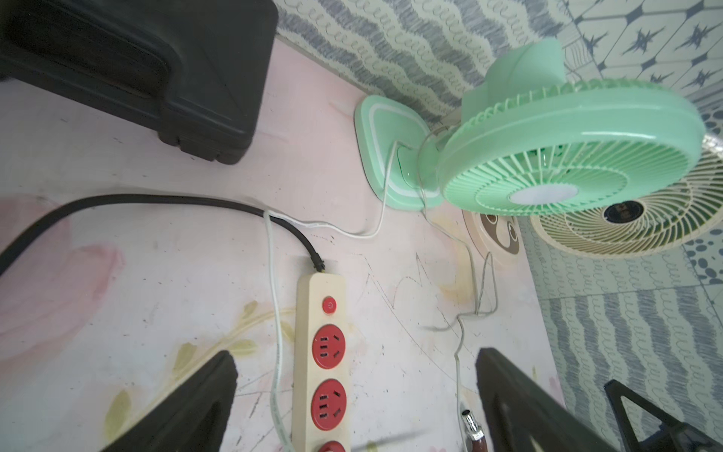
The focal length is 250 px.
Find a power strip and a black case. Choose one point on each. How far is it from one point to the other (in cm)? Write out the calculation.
Power strip: pixel (320, 419), depth ~ 22.6 cm
Black case: pixel (167, 63), depth ~ 20.9 cm
Difference across the image ~ 31.3 cm
Depth difference = 22.6 - 20.9 = 1.7 cm
Straight-line distance = sqrt(difference across the image**2 + depth difference**2) = sqrt(31.3**2 + 1.7**2) = 31.3 cm
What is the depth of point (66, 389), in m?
0.166
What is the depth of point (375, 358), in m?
0.299
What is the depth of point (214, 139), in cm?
22.4
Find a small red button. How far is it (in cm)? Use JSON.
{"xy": [330, 303], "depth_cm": 26.1}
